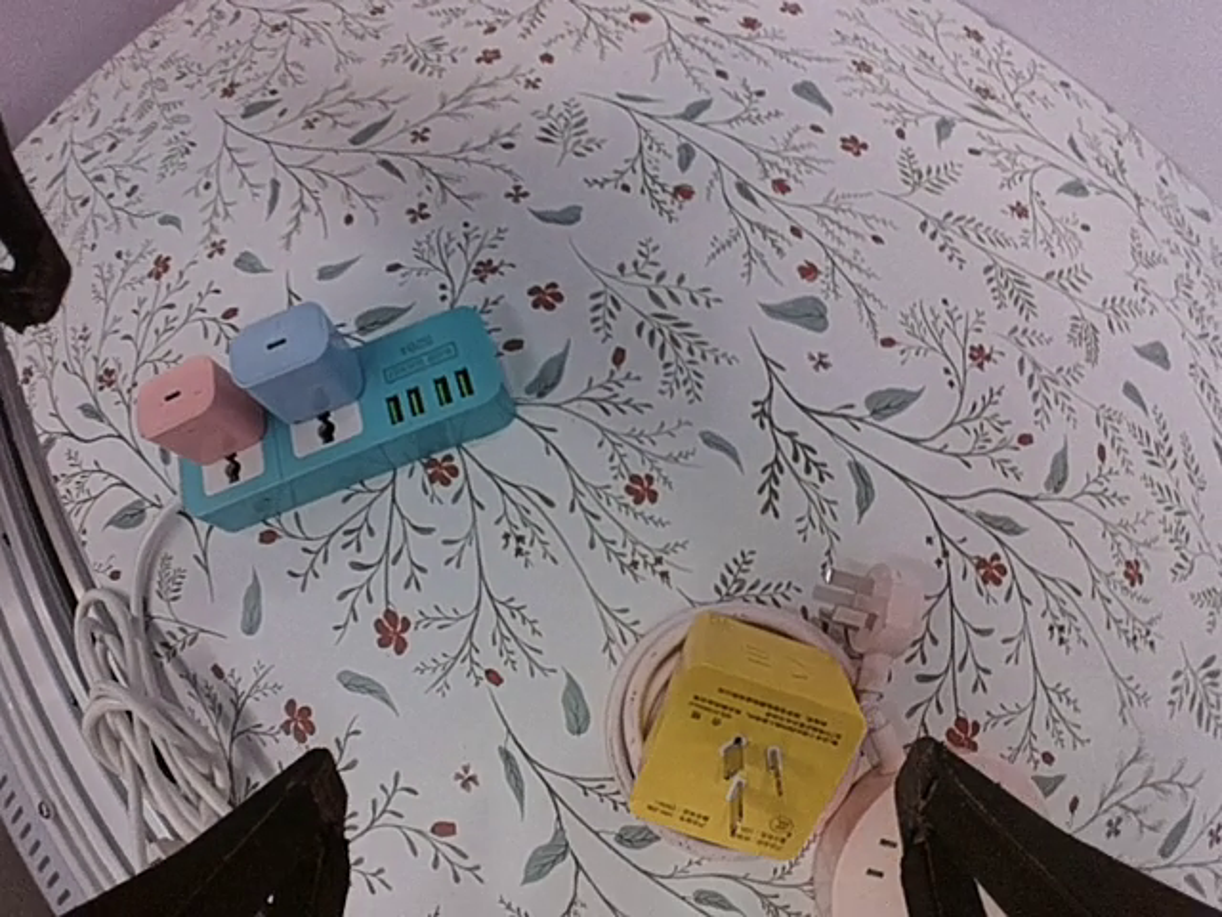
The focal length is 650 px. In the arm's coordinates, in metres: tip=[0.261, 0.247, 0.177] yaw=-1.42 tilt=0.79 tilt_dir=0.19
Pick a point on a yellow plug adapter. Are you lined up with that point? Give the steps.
Yellow plug adapter: pixel (757, 736)
Where the gripper would land if lowered straight down: (636, 728)
Error right in the image: about 0.036 m
Error up in the image: about 0.000 m
Image right, in the arm's axes = (cos(yaw), sin(yaw)) = (cos(-1.42), sin(-1.42)) = (0.150, -0.989)
Image up, in the arm's axes = (-sin(yaw), cos(yaw)) = (0.989, 0.150)
Move = error right * image right + error up * image up = 0.036 * (0.150, -0.989) + 0.000 * (0.989, 0.150) = (0.005, -0.036) m
New position = tip + move = (0.261, 0.247) + (0.005, -0.036) = (0.266, 0.211) m
Length of the move = sqrt(0.005^2 + (-0.036)^2) = 0.036 m
Lined up (within 0.02 m)? 0.036 >= 0.02, so no
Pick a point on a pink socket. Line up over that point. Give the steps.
Pink socket: pixel (193, 411)
Where the gripper would land if lowered straight down: (636, 728)
Error right in the image: about -0.166 m
Error up in the image: about 0.110 m
Image right, in the arm's axes = (cos(yaw), sin(yaw)) = (cos(-1.42), sin(-1.42)) = (0.150, -0.989)
Image up, in the arm's axes = (-sin(yaw), cos(yaw)) = (0.989, 0.150)
Move = error right * image right + error up * image up = -0.166 * (0.150, -0.989) + 0.110 * (0.989, 0.150) = (0.084, 0.181) m
New position = tip + move = (0.261, 0.247) + (0.084, 0.181) = (0.345, 0.428) m
Length of the move = sqrt(0.084^2 + 0.181^2) = 0.200 m
Lined up to begin with (within 0.02 m)? 0.200 >= 0.02, so no
